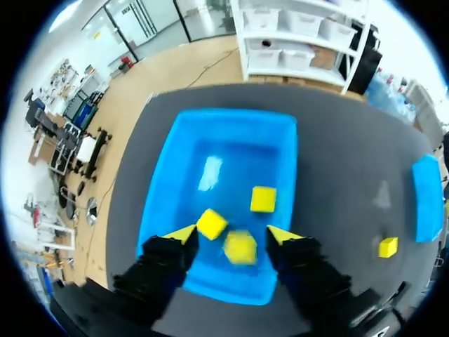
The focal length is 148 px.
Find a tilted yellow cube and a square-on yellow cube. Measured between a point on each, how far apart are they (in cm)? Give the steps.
Tilted yellow cube: pixel (210, 223), depth ≈ 18.4 cm
Square-on yellow cube: pixel (264, 199), depth ≈ 19.4 cm
Gap in the image plane ≈ 7.7 cm
Depth gap = 19.4 - 18.4 = 1.0 cm
Total distance = √(gap in the image plane² + depth gap²) = √(7.7² + 1.0²) = 7.8 cm
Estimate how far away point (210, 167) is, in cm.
24.0
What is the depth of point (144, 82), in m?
1.662
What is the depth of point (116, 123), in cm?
146.0
